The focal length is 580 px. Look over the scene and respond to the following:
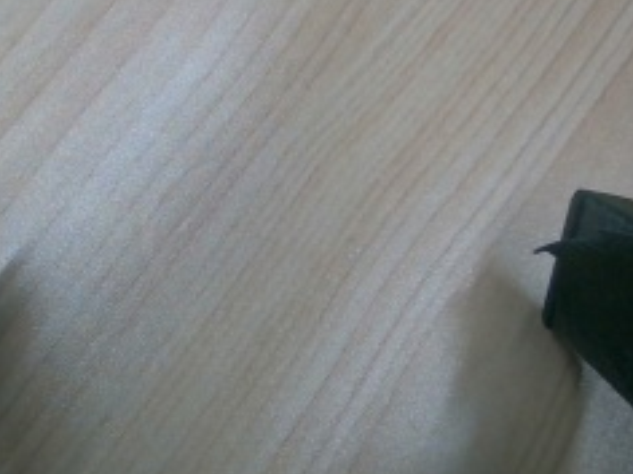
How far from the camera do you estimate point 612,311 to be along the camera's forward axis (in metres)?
0.082

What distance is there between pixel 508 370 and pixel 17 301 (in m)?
0.081

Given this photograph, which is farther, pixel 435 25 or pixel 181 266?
pixel 435 25

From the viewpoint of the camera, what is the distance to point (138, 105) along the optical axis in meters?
0.106

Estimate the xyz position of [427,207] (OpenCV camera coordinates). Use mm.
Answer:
(19, -5, 108)

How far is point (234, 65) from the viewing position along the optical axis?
0.370 ft

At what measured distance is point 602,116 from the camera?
121 mm

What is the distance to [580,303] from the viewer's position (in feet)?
0.286

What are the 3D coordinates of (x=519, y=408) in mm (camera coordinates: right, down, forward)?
(31, 27, 98)

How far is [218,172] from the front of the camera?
0.341ft

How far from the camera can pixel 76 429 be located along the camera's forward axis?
8.5 cm

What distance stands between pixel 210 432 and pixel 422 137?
65 mm

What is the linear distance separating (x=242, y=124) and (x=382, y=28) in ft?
0.121

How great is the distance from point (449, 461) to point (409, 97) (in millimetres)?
65

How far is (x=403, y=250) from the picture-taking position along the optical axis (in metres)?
0.104

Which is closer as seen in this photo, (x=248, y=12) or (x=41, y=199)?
(x=41, y=199)

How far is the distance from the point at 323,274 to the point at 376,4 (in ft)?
0.200

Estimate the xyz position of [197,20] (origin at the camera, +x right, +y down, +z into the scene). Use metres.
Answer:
(-0.024, -0.044, 0.115)

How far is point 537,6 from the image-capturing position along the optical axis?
0.424 ft

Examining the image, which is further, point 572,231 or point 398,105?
point 398,105

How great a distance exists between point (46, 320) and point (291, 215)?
4.5 cm
